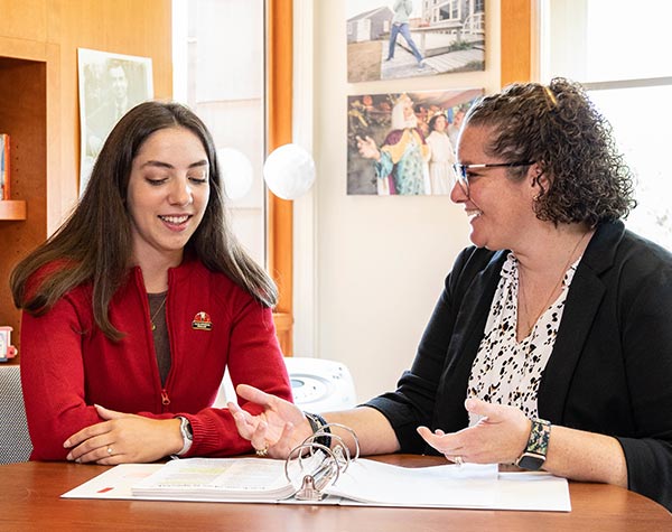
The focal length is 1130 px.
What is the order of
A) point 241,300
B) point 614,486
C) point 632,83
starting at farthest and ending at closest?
point 632,83 → point 241,300 → point 614,486

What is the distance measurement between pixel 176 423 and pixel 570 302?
775 mm

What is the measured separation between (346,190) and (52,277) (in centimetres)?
271

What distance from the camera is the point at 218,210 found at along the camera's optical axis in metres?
2.58

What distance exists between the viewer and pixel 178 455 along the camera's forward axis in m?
2.06

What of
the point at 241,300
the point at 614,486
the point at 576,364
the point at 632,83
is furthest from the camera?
the point at 632,83

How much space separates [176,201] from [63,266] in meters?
0.27

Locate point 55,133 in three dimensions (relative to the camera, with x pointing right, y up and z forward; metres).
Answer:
(-0.96, 0.45, 3.86)

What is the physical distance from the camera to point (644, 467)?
1.87 meters

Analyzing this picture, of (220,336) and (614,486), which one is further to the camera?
(220,336)

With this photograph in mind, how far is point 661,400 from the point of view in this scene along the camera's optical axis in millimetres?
1983

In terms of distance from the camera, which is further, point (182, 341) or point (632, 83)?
point (632, 83)

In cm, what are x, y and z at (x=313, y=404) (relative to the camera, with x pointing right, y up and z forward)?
(-9, -53, 430)

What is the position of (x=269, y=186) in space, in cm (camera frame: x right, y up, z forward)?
(-28, 34, 482)

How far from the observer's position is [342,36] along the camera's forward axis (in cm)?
494

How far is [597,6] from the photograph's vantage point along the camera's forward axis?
453 centimetres

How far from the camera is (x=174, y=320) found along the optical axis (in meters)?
2.42

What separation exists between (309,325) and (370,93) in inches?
41.0

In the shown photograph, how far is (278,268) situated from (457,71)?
1.18 m

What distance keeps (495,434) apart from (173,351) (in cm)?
85

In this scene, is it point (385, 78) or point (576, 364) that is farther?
point (385, 78)

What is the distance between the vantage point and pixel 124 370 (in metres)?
2.34

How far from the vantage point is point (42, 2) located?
3.80 metres
